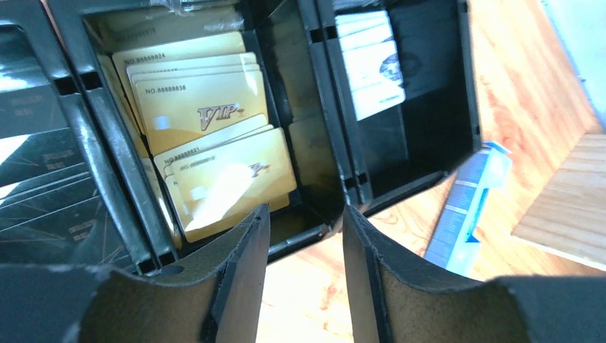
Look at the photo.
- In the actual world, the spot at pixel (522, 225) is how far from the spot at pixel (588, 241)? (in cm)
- About 7.0cm.
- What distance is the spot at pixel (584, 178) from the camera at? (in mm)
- About 401mm.
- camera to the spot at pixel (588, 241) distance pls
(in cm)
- Roughly 34.7cm.
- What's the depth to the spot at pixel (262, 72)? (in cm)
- Around 24.0cm.
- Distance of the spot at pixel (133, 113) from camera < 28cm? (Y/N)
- Y.
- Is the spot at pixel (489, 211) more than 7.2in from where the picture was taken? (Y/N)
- Y.
